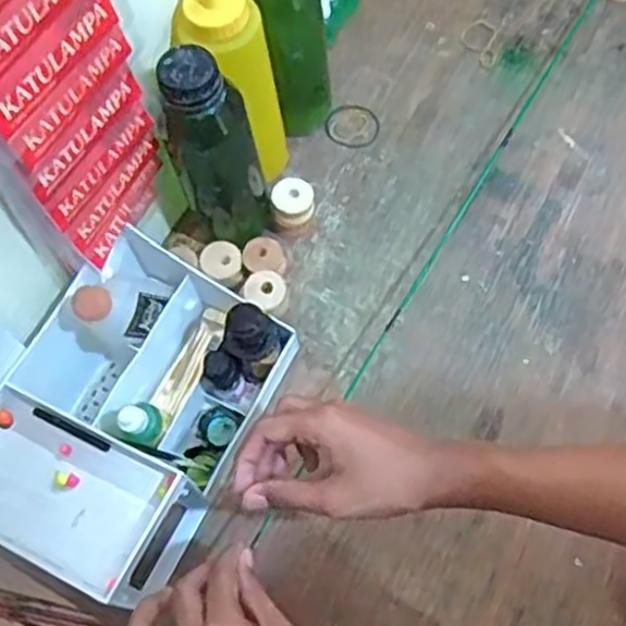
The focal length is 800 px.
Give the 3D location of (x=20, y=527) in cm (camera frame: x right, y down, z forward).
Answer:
(-18.8, 13.8, 52.2)

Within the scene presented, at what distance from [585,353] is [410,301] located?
14.4 centimetres

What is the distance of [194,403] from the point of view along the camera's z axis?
2.019 ft

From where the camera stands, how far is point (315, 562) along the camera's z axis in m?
0.577

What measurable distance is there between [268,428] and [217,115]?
221 mm

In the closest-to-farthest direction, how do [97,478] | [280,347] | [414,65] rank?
[97,478], [280,347], [414,65]

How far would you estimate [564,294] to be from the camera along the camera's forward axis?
0.653m

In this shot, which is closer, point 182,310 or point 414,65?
point 182,310

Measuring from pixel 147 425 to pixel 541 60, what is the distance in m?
0.495

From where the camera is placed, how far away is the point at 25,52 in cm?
41.9

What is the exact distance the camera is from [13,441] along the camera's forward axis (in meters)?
0.548

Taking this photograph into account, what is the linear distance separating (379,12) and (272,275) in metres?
0.321

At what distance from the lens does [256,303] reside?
622 mm

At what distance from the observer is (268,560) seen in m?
0.578

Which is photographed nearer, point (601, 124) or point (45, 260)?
point (45, 260)

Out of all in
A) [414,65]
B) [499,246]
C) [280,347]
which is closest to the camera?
[280,347]

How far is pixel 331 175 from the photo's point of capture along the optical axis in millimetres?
715

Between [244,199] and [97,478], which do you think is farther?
[244,199]

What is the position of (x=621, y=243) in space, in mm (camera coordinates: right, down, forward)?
(259, -59, 668)

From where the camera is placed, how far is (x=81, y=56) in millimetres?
458

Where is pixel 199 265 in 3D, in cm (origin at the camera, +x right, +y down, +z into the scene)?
(-9.2, -3.9, 66.0)

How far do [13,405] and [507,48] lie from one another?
1.771 feet

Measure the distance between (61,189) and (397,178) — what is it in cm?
31.1
